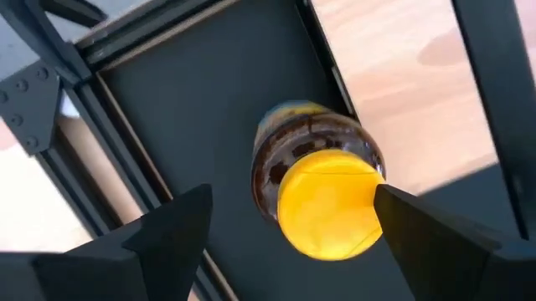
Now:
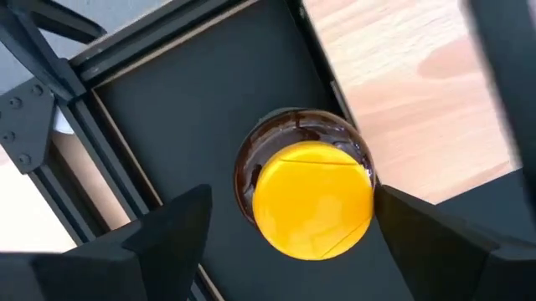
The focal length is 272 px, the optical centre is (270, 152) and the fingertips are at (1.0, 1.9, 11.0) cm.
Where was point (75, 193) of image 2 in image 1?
[81, 176]
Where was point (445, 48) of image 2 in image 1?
[444, 36]
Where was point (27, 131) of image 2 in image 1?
[33, 114]
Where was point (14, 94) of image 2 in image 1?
[21, 77]
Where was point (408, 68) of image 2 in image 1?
[408, 55]
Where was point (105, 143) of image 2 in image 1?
[112, 127]
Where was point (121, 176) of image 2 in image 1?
[127, 161]
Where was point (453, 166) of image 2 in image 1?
[445, 154]
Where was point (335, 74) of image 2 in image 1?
[336, 62]
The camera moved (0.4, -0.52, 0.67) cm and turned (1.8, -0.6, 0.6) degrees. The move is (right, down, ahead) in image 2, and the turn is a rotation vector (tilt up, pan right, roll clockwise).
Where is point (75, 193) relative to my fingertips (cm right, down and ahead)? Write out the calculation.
In image 1: (81, 176)
Lens distortion: small
Without the rotation = (81, 176) rotated by (-1.8, 0.6, -0.6) degrees = (85, 186)
Shift in x = 85 - 75 = 10 px
Pixels from centre = 85 - 270 = -185 px
Depth = (focal length × move right - pixels from centre × move ahead) / shift = (272 × 0.4 - (-185) × 0.67) / 10 = (108.8 - (-123.95)) / 10 = 232.75 / 10 = 23.3 cm
Right of the camera ≈ -16.9 cm
Down from the camera ≈ 3.5 cm
From the fingertips = (right, down, depth) - fingertips = (-16.9, 3.5, 23.3) - (1.0, 1.9, 11.0) = (-17.9, 1.6, 12.3) cm
Between the fingers? no
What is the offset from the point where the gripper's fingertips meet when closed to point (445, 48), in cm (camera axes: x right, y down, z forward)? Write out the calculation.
In image 1: (444, 36)
Lens distortion: small
Without the rotation = (444, 36) rotated by (-1.8, 0.6, -0.6) degrees = (445, 43)
Shift in y = 43 - 48 = -5 px, too small to triangulate
Depth ≈ 17.2 cm
Right of the camera ≈ 11.3 cm
Down from the camera ≈ -6.7 cm
From the fingertips = (right, down, depth) - fingertips = (11.3, -6.7, 17.2) - (1.0, 1.9, 11.0) = (10.3, -8.6, 6.2) cm
Between the fingers? no
